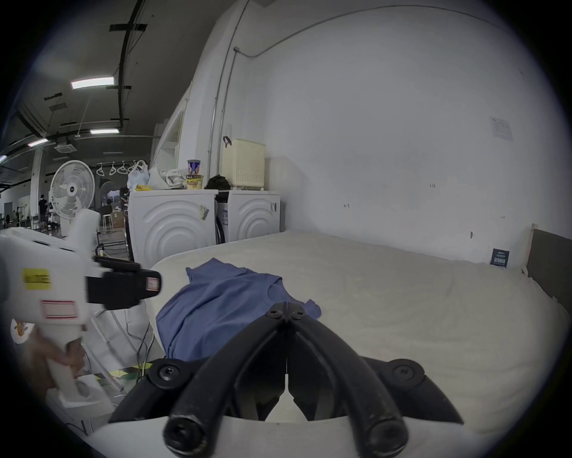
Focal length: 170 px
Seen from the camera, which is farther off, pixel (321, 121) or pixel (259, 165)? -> Pixel (259, 165)
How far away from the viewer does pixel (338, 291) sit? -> Approx. 50 cm
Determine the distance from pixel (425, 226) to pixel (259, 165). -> Approx. 151 cm
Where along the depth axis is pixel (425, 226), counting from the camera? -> Approx. 88 cm
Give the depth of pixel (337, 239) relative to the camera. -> Approx. 116 cm
